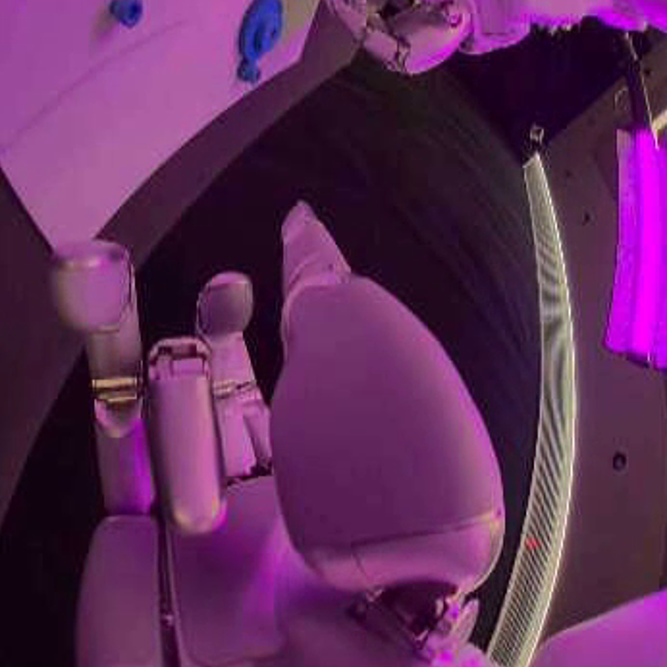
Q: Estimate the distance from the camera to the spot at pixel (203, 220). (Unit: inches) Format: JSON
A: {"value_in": 12.5}
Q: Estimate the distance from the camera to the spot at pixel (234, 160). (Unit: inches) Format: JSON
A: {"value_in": 14.0}
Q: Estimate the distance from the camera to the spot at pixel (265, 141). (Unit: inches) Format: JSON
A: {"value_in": 15.5}
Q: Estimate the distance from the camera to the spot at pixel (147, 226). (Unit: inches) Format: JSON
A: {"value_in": 9.0}
